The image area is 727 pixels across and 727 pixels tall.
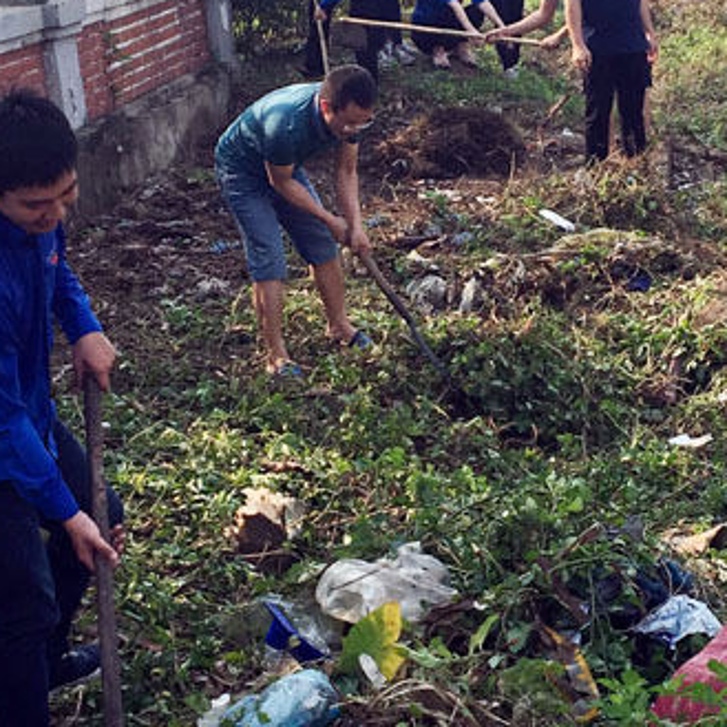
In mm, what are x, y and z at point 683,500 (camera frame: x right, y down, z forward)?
(1016, 436, 5251)

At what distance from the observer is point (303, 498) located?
17.2 ft

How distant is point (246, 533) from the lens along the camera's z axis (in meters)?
4.96

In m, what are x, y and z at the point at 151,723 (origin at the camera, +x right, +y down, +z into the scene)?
(-0.51, 0.88, 4.20)

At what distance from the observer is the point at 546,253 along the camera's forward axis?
7.08m

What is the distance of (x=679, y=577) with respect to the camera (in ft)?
14.8

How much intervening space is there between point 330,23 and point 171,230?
3330 mm

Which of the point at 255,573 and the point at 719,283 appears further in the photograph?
the point at 719,283

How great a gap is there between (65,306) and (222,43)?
7320 mm

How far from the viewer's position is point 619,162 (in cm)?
811

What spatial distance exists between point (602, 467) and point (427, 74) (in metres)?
6.98

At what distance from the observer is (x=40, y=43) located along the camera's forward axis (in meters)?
8.34

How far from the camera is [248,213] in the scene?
21.1 ft

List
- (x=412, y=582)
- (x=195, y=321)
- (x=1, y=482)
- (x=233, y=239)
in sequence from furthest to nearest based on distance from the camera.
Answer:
(x=233, y=239) > (x=195, y=321) > (x=412, y=582) > (x=1, y=482)

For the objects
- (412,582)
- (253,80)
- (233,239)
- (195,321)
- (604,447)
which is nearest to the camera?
(412,582)

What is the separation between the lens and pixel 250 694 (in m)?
4.10

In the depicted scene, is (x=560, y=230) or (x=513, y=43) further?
(x=513, y=43)

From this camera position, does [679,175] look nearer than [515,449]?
No

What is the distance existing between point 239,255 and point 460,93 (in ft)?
11.5

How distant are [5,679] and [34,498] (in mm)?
424

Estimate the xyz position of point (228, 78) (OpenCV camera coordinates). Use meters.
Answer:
(-0.90, -1.89, 11.01)

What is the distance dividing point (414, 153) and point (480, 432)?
13.2 feet

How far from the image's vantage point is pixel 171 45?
1029 centimetres
